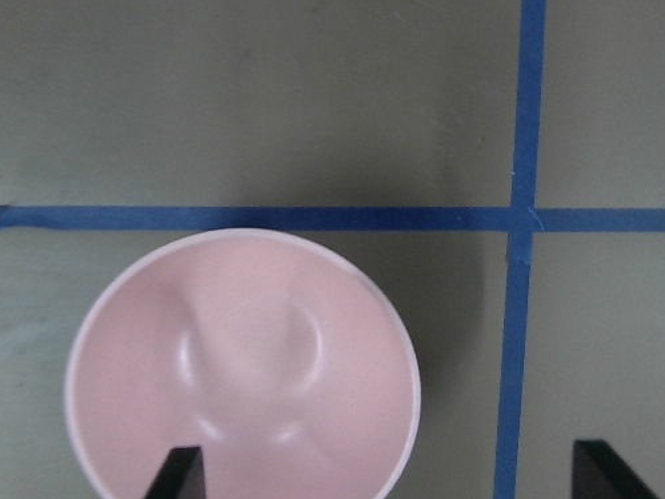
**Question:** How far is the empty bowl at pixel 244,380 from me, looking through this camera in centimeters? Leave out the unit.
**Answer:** 26.2

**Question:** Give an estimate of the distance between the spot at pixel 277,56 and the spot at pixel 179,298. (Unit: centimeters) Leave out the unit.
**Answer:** 10.3

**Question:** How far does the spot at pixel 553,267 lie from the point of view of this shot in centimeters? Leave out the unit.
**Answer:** 25.7

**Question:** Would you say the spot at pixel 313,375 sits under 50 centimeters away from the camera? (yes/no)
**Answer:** Yes

